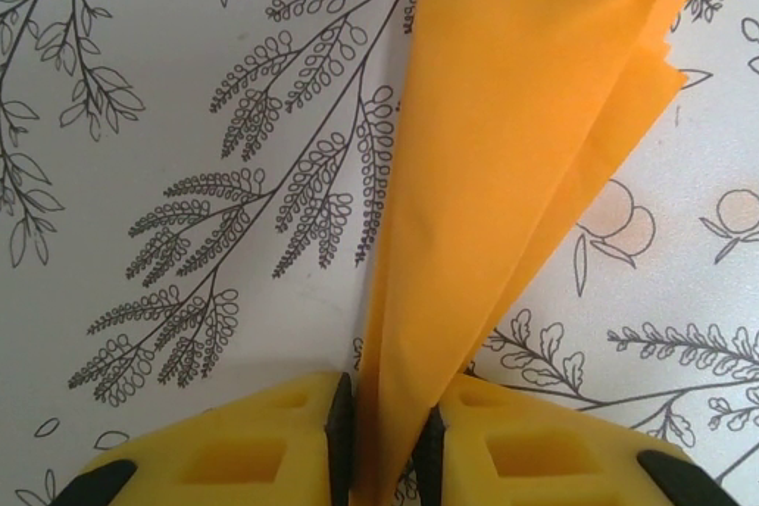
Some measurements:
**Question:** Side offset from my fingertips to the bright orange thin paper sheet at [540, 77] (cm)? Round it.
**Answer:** 2 cm right

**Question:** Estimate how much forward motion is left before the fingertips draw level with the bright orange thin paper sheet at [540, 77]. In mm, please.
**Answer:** 16 mm

